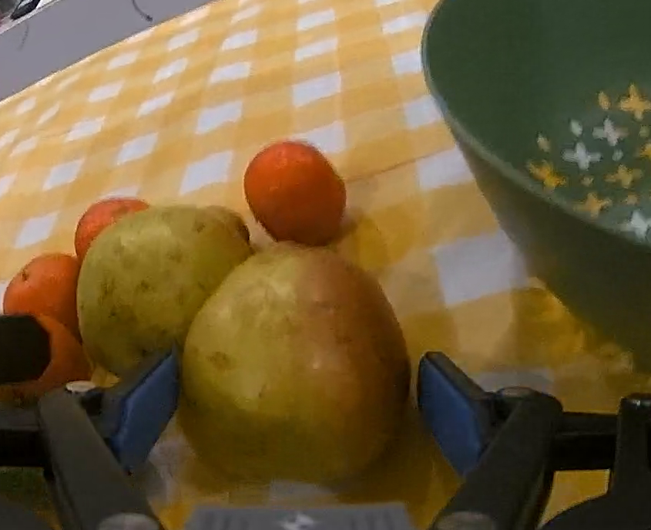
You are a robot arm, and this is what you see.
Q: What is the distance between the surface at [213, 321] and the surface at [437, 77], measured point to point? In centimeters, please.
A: 9.1 cm
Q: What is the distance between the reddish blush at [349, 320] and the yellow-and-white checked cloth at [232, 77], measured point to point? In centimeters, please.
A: 28.3 cm
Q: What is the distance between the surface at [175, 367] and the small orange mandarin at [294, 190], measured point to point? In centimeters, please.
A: 9.3 cm
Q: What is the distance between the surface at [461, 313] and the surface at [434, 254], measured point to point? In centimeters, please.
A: 3.0 cm
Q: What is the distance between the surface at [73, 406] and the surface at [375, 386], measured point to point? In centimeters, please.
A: 7.5 cm
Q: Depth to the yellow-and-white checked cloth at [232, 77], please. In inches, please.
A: 14.9 in
